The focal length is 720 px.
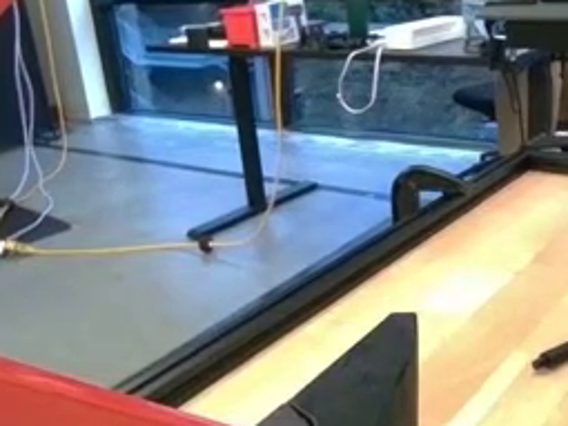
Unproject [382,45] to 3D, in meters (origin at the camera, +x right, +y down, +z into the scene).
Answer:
(0.289, -0.486, 2.092)

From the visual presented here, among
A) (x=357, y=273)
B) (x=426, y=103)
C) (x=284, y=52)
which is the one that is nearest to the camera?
(x=357, y=273)

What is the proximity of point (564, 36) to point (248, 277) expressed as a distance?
5.612 feet

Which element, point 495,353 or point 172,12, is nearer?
point 495,353

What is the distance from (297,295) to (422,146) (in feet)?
10.03

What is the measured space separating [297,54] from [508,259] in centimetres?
195.8

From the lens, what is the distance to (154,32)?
447.5cm

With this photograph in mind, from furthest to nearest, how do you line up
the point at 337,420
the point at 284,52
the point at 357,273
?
the point at 284,52, the point at 357,273, the point at 337,420

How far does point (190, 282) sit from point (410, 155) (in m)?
1.37

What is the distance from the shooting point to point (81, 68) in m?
4.56

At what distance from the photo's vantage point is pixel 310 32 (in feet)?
8.24

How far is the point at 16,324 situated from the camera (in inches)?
97.49

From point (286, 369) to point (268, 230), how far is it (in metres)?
2.58

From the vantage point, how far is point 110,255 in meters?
2.95

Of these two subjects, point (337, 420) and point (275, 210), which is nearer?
point (337, 420)

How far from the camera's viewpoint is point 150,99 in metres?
4.65

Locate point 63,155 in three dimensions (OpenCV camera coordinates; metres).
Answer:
(-1.196, -0.319, 4.300)

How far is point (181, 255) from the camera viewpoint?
2.87 m

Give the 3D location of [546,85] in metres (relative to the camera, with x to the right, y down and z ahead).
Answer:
(0.805, -0.392, 2.120)

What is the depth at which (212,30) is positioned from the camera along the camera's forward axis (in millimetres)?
2758

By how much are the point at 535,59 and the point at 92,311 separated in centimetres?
176.3

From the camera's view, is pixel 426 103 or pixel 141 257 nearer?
pixel 141 257

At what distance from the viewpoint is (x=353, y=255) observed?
0.57 meters
